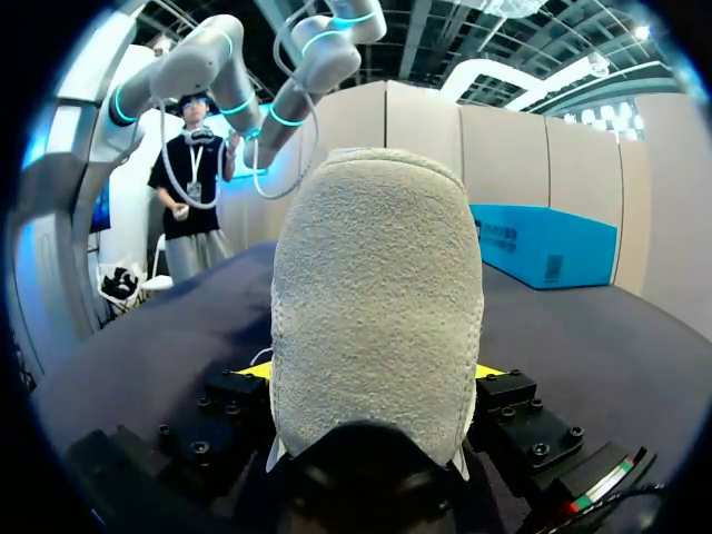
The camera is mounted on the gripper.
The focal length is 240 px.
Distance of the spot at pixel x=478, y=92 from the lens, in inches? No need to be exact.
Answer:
153
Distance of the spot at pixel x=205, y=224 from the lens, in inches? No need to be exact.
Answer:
40
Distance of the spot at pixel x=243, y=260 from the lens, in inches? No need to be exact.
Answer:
20
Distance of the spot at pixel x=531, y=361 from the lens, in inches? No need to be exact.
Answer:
6
